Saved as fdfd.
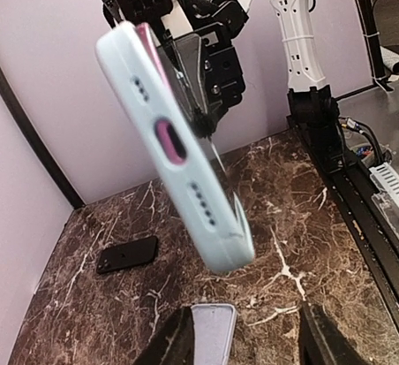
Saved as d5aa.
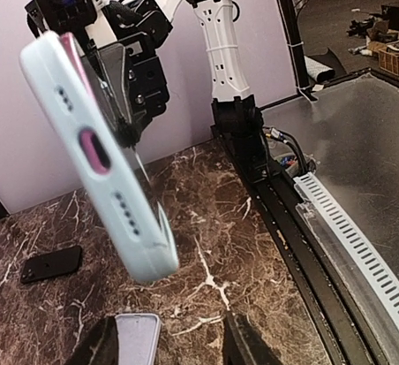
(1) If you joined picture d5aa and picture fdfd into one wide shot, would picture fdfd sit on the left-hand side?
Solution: Yes.
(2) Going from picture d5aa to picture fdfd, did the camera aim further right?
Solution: No.
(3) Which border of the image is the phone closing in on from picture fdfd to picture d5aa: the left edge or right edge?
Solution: Left edge.
